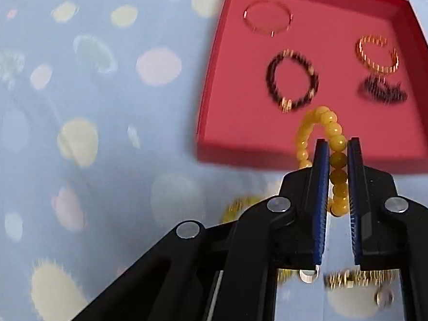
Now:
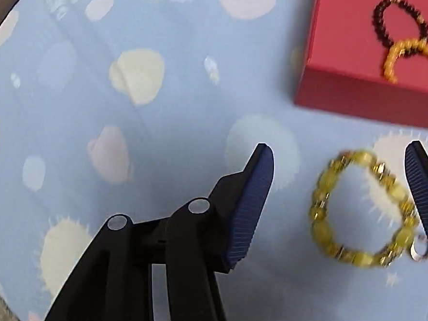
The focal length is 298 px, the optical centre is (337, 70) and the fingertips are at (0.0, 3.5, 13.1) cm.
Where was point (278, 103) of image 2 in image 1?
[185, 161]
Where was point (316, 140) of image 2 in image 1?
[216, 190]
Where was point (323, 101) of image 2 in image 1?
[220, 158]
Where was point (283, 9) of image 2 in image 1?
[188, 73]
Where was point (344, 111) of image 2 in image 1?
[238, 164]
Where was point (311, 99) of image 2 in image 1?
[210, 157]
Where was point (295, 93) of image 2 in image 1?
[197, 155]
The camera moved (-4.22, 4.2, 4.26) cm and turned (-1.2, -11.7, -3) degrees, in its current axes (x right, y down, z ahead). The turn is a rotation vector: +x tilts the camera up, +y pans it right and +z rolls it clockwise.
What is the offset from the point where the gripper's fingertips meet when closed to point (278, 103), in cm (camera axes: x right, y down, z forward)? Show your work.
In image 1: (185, 161)
Lens distortion: too large to triangulate
Depth ≈ 18.9 cm
Right of the camera = (x - centre x) × depth / focal length = (278 - 337) × 18.9 / 298 = -3.7 cm
Down from the camera = (y - centre y) × depth / focal length = (103 - 70) × 18.9 / 298 = 2.1 cm
From the fingertips = (right, down, depth) - fingertips = (-3.7, 2.1, 18.9) - (0.0, 3.5, 13.1) = (-3.7, -1.4, 5.8) cm
Would closing now pinch that exact spot? no
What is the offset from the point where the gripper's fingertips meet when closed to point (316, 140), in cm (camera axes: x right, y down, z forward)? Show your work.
In image 1: (216, 190)
Lens distortion: too large to triangulate
Depth ≈ 18.2 cm
Right of the camera = (x - centre x) × depth / focal length = (316 - 337) × 18.2 / 298 = -1.3 cm
Down from the camera = (y - centre y) × depth / focal length = (140 - 70) × 18.2 / 298 = 4.3 cm
From the fingertips = (right, down, depth) - fingertips = (-1.3, 4.3, 18.2) - (0.0, 3.5, 13.1) = (-1.3, 0.8, 5.1) cm
Would closing now pinch that exact spot? no
